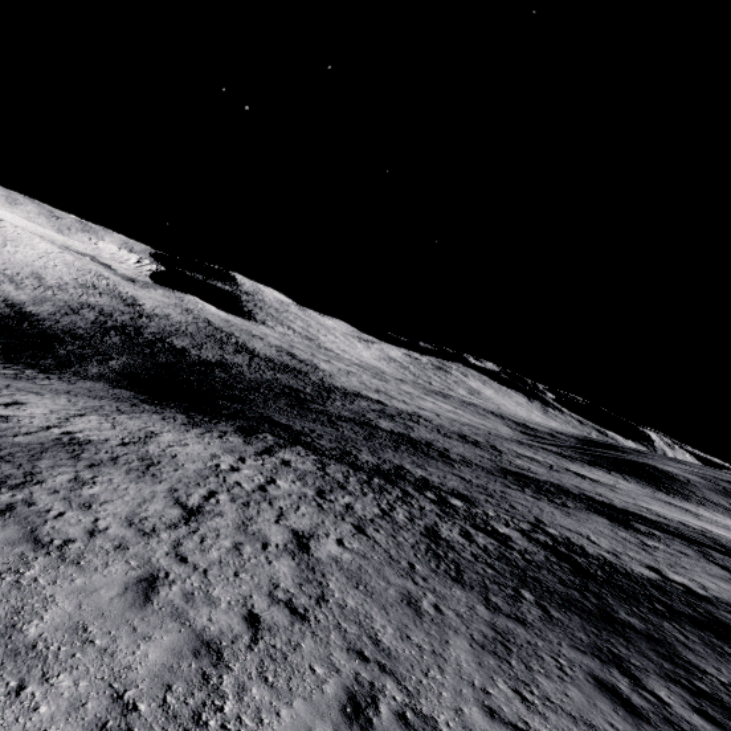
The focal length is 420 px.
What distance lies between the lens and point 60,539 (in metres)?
8.12

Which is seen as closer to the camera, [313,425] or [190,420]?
[190,420]

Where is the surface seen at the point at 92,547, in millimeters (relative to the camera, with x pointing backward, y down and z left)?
(-8196, 3653, 5468)

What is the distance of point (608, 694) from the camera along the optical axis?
28.4 feet

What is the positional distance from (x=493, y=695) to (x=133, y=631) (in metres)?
6.17

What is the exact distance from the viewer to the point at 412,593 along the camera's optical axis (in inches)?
419

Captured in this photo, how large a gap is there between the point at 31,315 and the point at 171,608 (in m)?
76.4

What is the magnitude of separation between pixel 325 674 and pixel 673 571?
18.2 m

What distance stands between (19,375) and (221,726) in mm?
40023

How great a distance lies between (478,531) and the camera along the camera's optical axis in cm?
1778

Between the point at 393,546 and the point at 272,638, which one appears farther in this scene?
the point at 393,546

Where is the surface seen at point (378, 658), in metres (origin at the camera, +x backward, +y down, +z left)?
(-7.60, 5.26, -0.20)

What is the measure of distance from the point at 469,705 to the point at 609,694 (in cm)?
358

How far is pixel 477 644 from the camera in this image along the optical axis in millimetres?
9165

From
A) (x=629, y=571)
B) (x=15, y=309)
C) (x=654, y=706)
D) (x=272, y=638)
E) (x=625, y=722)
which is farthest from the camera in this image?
(x=15, y=309)

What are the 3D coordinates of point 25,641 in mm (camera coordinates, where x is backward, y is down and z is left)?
(-5424, 3684, 4523)

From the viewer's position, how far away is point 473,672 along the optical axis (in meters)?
8.11

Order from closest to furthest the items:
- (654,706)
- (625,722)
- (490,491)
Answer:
1. (625,722)
2. (654,706)
3. (490,491)

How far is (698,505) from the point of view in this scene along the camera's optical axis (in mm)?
56427

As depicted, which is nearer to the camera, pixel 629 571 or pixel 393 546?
pixel 393 546

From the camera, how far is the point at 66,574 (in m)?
7.11

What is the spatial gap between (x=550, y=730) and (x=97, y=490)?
1127cm

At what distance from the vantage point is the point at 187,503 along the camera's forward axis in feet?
39.6
